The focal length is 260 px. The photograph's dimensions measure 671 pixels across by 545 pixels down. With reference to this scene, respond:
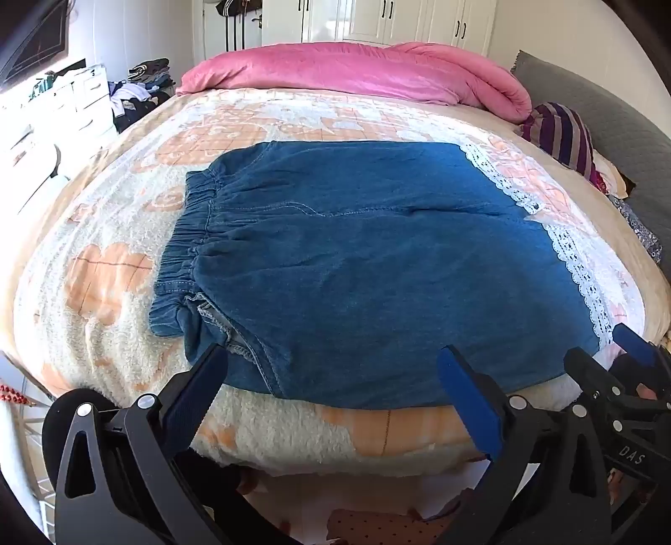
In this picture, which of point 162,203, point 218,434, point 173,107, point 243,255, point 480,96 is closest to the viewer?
point 218,434

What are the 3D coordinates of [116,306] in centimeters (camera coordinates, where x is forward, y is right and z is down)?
(16.7, -19.3, 2.7)

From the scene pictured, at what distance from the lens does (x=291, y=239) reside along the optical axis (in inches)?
8.24

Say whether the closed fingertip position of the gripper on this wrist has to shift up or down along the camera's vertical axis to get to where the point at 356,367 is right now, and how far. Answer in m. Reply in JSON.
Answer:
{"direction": "down", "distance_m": 0.024}

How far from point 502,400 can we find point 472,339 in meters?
0.123

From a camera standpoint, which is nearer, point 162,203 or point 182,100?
point 162,203

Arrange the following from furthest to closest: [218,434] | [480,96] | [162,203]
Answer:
[480,96]
[162,203]
[218,434]

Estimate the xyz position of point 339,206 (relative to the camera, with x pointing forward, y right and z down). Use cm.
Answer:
(24.8, 0.6, -6.8)

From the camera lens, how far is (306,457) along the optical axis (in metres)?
0.144

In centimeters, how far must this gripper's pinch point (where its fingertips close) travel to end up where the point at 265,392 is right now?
5.9

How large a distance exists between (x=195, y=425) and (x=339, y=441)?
0.363 ft

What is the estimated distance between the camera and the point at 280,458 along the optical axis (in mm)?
143

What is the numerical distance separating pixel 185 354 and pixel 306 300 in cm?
9.4

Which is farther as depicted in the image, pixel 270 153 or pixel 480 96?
pixel 480 96

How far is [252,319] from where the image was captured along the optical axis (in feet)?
0.505

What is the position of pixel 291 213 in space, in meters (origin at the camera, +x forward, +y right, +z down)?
(0.232, -0.039, -0.058)

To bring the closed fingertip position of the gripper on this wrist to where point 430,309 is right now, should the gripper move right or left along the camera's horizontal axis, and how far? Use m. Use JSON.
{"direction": "right", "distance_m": 0.075}

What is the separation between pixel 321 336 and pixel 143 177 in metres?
0.362

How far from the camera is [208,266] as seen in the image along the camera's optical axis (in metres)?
0.172

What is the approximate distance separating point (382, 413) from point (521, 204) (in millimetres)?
391

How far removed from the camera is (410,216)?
252mm

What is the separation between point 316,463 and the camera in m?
0.146

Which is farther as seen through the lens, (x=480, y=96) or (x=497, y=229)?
(x=480, y=96)

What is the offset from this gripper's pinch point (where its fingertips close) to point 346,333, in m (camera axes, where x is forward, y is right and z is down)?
(0.038, 0.009, 0.004)

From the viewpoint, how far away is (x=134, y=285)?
0.579ft

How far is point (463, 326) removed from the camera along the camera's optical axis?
0.181m

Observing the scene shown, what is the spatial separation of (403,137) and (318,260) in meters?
0.375
